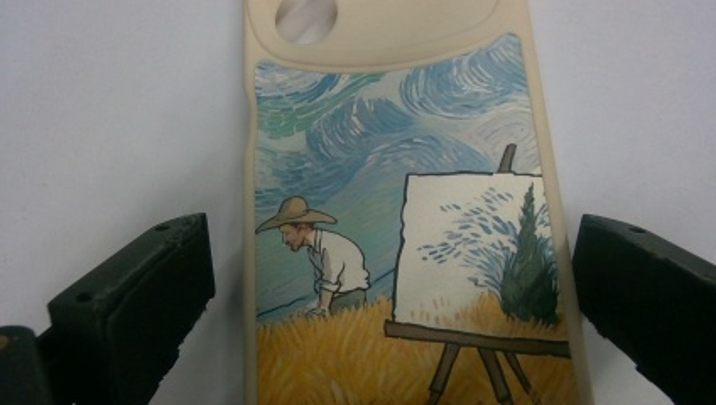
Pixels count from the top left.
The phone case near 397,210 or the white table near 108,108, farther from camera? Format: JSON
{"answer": "white table"}
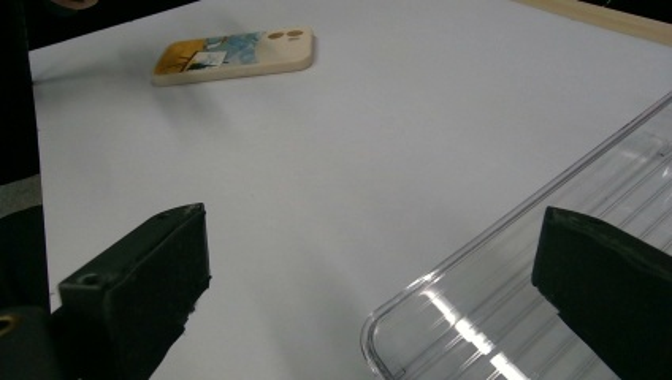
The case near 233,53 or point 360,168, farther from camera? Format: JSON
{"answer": "case near 233,53"}
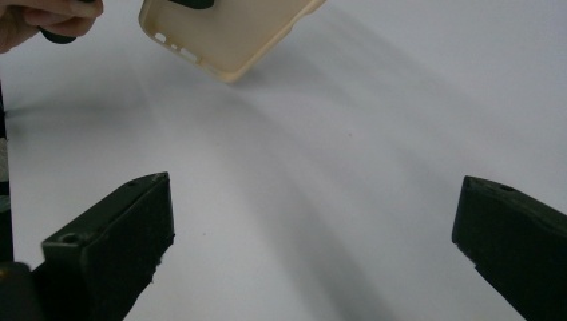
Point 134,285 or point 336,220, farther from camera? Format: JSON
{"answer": "point 336,220"}
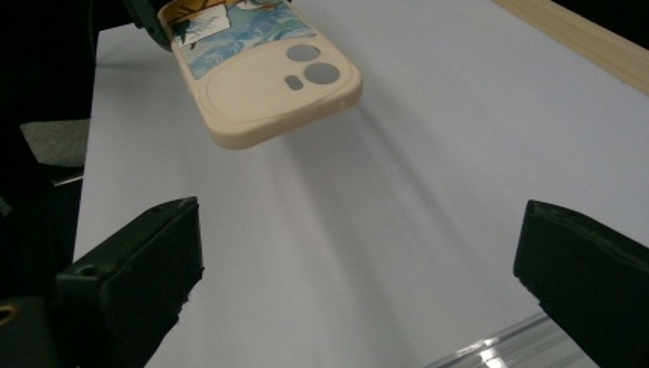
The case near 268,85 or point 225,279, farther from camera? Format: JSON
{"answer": "point 225,279"}
